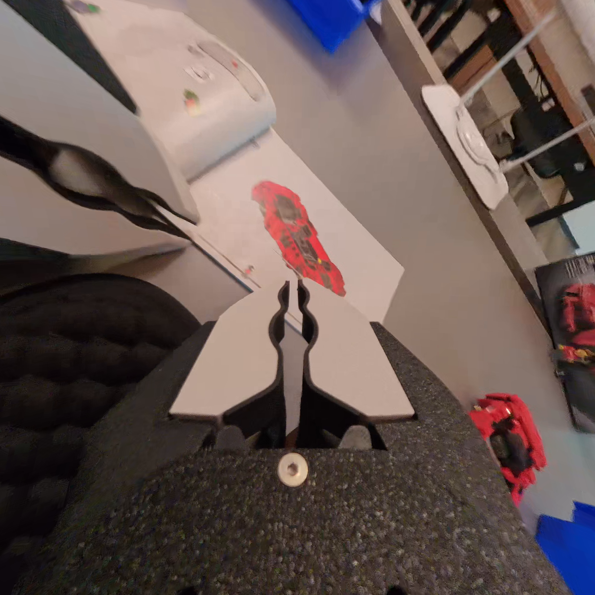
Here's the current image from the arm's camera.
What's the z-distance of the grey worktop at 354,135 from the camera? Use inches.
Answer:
11 in
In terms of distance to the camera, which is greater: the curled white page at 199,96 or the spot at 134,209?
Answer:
the curled white page at 199,96
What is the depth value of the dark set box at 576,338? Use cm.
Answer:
37 cm
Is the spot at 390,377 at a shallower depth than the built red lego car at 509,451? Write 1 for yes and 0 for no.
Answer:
1
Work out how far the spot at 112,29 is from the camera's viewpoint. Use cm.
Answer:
16 cm
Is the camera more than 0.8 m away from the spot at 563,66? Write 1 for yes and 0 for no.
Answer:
1
